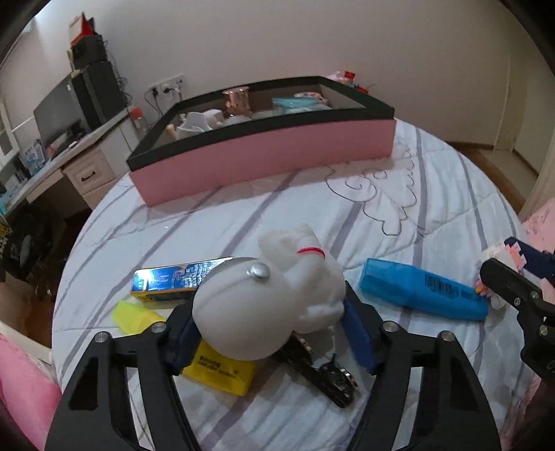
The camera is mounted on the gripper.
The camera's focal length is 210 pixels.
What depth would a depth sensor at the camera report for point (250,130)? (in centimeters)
17.0
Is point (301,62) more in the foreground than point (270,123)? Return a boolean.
false
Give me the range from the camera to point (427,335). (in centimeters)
8.8
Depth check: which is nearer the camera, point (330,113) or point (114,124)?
point (330,113)
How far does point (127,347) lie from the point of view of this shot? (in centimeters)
6.1
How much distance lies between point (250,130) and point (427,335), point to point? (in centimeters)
20.0
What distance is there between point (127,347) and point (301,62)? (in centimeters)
143.4
